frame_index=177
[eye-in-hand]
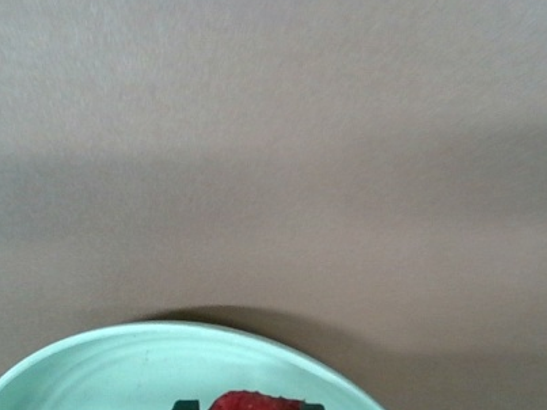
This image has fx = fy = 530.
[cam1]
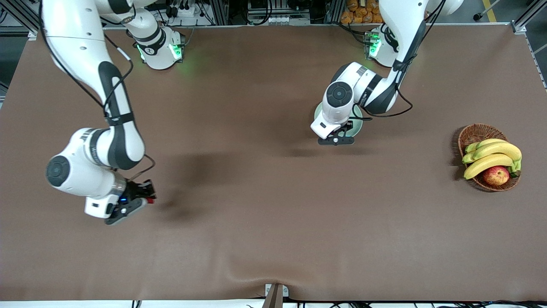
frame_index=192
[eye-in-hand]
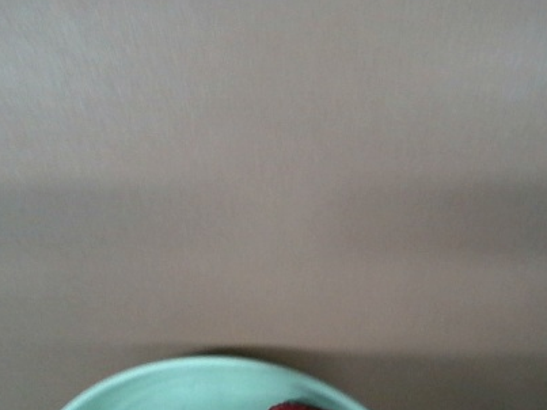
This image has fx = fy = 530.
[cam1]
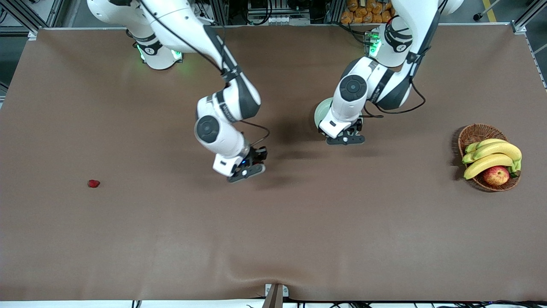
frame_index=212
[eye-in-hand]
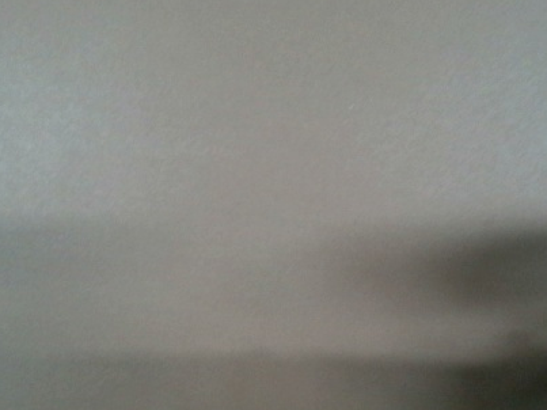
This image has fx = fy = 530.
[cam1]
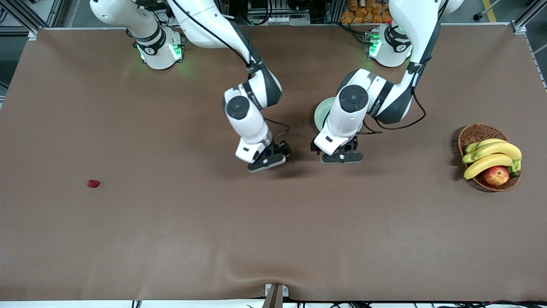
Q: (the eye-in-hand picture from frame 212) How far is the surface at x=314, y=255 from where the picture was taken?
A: 26.1 cm
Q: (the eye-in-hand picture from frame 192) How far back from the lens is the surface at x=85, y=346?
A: 24.1 cm
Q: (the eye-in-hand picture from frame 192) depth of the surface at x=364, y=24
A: 20.8 cm
